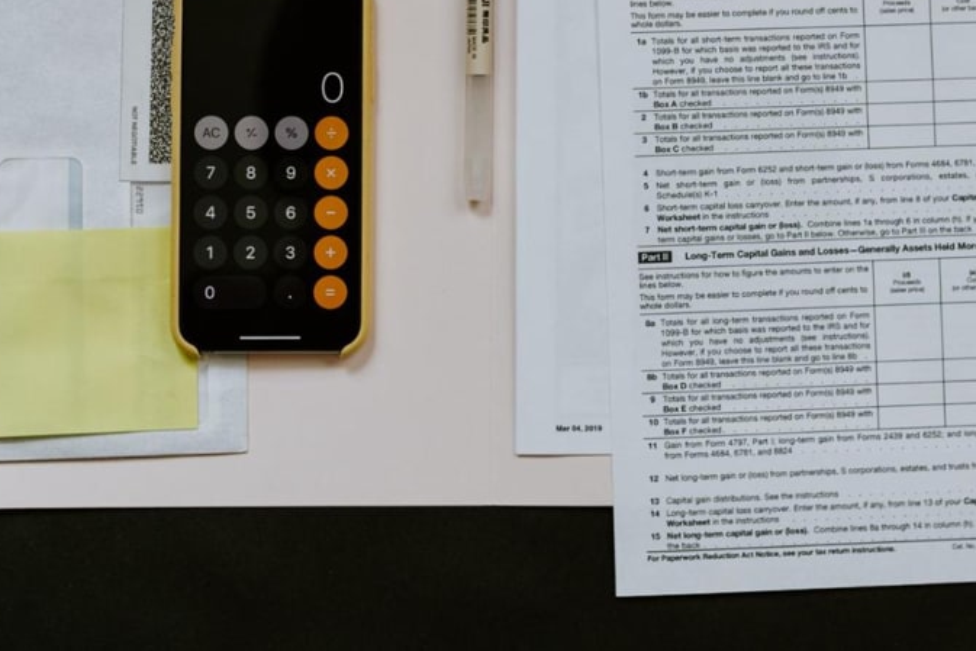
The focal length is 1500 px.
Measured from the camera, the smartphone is 56 cm away.
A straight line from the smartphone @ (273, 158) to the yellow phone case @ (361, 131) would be 3 cm long.
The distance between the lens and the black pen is 56 cm.
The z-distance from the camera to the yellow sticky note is 56 cm.
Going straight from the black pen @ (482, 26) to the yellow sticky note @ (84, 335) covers 19 cm.
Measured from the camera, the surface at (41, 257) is 56 cm away.
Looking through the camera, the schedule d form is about 57 cm away.
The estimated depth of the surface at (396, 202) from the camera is 57 cm.
